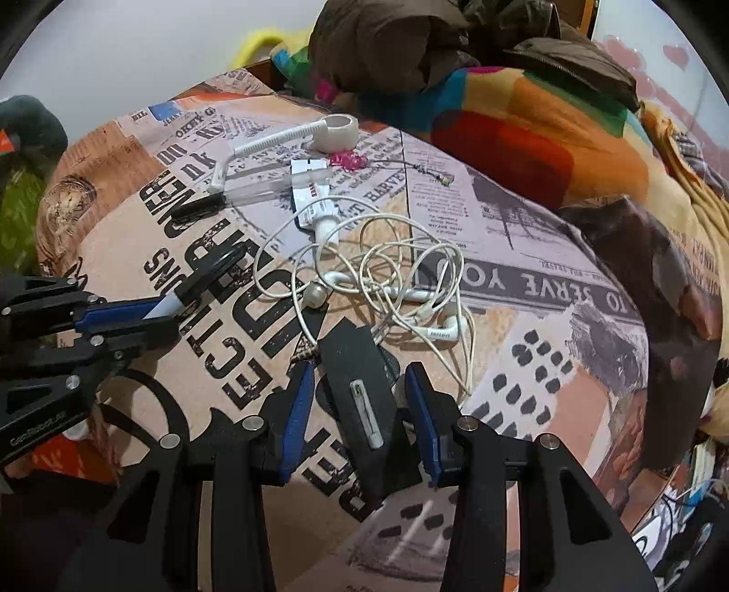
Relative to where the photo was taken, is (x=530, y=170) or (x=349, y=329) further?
(x=530, y=170)

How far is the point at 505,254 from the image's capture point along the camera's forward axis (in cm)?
16.1

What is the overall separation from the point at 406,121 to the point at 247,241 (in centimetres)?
26.9

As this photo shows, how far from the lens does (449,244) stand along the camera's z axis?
0.153 meters

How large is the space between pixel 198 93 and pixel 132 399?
2.014 ft

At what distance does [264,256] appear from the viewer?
0.527 feet

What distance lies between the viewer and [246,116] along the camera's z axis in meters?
0.280

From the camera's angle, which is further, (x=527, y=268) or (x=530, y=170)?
(x=530, y=170)

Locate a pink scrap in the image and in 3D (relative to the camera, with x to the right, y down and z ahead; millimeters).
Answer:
(349, 160), at (-5, -113, 206)

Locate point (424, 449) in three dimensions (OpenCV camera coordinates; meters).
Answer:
(0.021, 0.045, 0.075)

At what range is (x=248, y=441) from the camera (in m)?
0.067

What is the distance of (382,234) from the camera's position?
16.8cm

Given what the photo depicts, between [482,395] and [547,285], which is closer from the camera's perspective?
[482,395]

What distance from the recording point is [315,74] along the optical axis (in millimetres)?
417

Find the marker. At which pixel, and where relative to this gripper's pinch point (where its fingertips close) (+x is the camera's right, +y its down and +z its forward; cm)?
[192, 285], offset (-8.8, -4.5, 0.2)

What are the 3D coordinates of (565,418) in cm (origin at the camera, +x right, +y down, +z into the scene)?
(11.2, 6.3, 10.9)

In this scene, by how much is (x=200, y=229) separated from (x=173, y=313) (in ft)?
0.248

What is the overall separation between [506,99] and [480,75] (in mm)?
43

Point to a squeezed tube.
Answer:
(315, 205)

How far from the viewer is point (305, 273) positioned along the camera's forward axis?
0.506 feet
